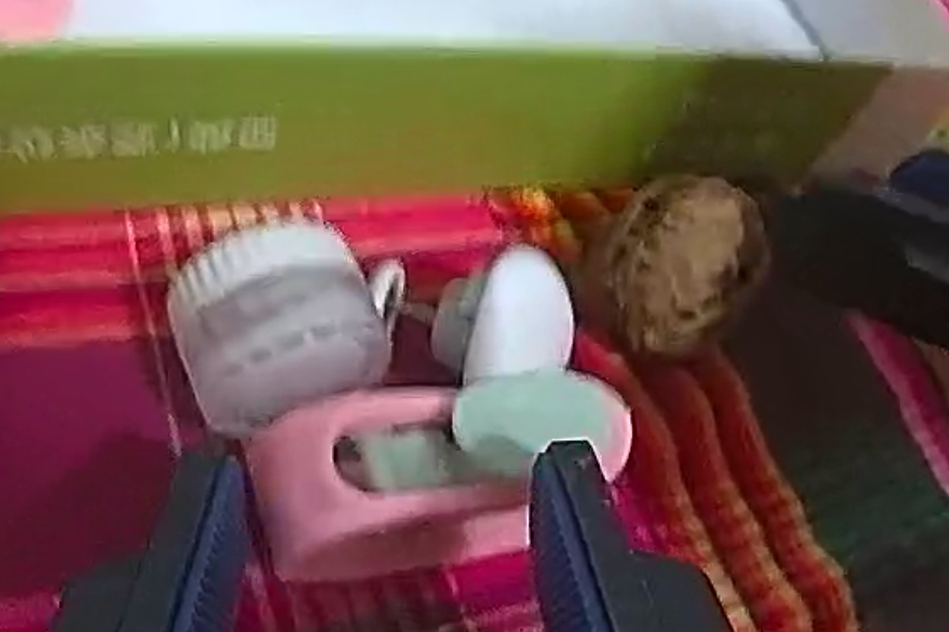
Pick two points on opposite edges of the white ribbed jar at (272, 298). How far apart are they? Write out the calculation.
Actual size ≈ 2.4 cm
Edges: (243, 225), (315, 402)
Size in pixels = √((315 − 243)² + (402 − 225)²) = 191 px
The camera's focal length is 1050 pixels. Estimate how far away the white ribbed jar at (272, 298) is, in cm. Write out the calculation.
Distance from the camera = focal length × actual size ÷ size in pixels = 1050 × 2.4 ÷ 191 = 13.2 cm
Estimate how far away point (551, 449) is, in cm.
11.5
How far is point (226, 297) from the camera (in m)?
0.128
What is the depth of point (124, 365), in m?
0.144
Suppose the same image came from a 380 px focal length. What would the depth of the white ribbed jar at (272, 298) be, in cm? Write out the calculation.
Distance from the camera = focal length × actual size ÷ size in pixels = 380 × 2.4 ÷ 191 = 4.8 cm
